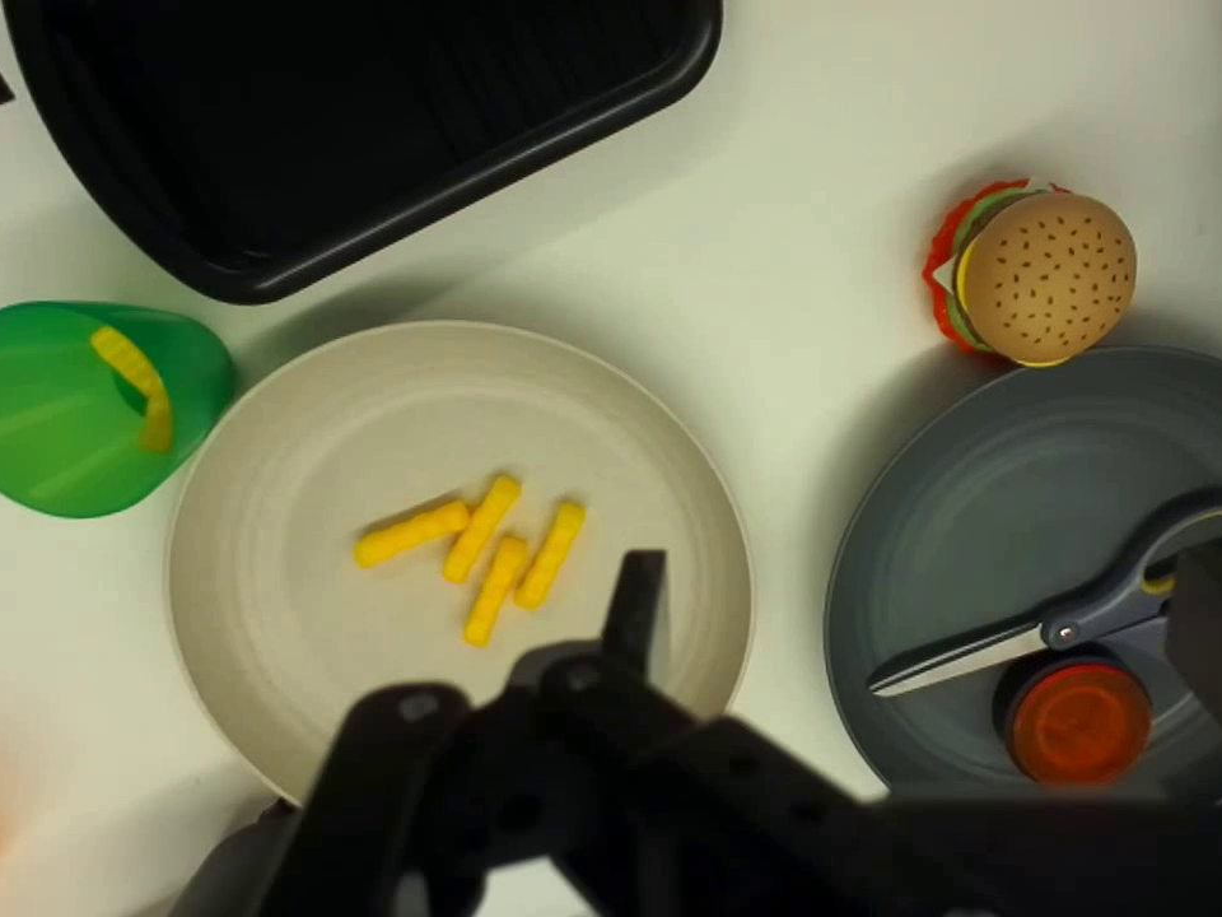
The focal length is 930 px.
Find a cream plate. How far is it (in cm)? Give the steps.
Location: (336, 432)
Edges: (167, 599), (724, 485)
Size in the image = √((724 − 167)² + (599 − 485)²) = 569 px
True size ≈ 23.8 cm
Distance from the camera = focal length × true size / size in the image = 930 × 23.8 / 569 = 38.9 cm
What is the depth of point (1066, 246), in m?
0.35
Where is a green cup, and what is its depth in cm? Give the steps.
Location: (42, 415)
Edges: (90, 302), (90, 517)
Size in the image = 517 − 302 = 215 px
True size ≈ 7.9 cm
Distance from the camera = focal length × true size / size in the image = 930 × 7.9 / 215 = 34.2 cm
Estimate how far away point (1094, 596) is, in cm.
44.4
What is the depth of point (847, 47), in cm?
38.1
